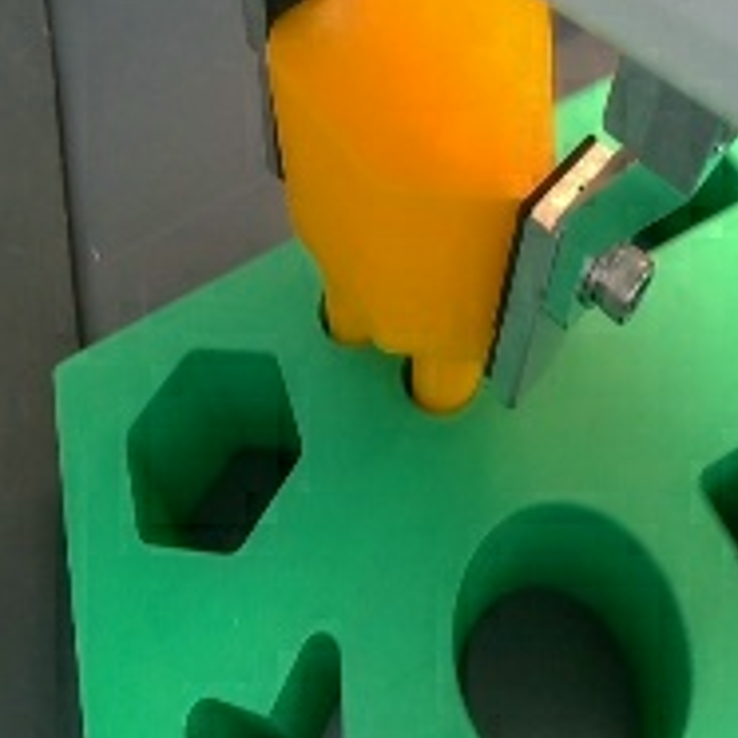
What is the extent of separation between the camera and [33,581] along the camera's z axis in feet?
0.620

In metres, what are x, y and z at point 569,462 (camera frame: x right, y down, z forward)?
(0.052, 0.018, 0.161)

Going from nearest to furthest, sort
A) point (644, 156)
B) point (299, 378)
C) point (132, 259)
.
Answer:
point (644, 156)
point (299, 378)
point (132, 259)

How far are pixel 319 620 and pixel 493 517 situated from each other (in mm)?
48

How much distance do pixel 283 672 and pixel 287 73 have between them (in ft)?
0.337

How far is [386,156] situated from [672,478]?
3.79 inches

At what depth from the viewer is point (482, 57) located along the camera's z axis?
133 mm

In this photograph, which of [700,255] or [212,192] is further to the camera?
[212,192]

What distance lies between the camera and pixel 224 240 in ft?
0.909

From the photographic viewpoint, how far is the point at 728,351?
168 mm

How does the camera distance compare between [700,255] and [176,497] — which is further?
[176,497]

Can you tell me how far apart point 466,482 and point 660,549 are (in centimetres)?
4.8

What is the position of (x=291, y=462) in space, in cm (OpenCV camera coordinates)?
(-2.8, 2.5, 22.4)

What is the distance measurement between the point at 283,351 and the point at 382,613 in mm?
67

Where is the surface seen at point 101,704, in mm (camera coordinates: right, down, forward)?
(-65, 61, 150)

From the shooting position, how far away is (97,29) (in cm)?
36.1

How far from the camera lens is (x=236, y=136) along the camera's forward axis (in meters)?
0.305

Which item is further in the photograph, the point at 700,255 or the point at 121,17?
the point at 121,17

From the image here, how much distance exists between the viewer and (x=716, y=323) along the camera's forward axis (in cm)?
17.2

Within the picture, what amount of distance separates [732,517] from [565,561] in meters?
0.051

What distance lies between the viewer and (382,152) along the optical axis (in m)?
0.118

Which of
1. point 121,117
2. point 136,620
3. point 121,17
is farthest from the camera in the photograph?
point 121,17

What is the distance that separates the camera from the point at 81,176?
30.7cm
